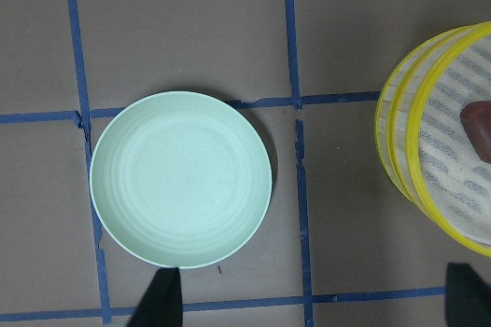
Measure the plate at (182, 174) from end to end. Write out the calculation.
Physical size ≈ 19.9 cm
Endpoints: (90, 179), (271, 179)
Size in the image = 271 - 90 = 181 px
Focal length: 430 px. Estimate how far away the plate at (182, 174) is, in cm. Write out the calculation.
Distance = focal length * physical size / size in the image = 430 * 19.9 / 181 = 47.3 cm
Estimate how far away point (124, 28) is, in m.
0.488
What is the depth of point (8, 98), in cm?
49.4
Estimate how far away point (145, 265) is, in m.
0.515
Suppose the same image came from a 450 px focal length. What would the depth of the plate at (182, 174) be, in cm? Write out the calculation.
Distance = focal length * physical size / size in the image = 450 * 19.9 / 181 = 49.5 cm
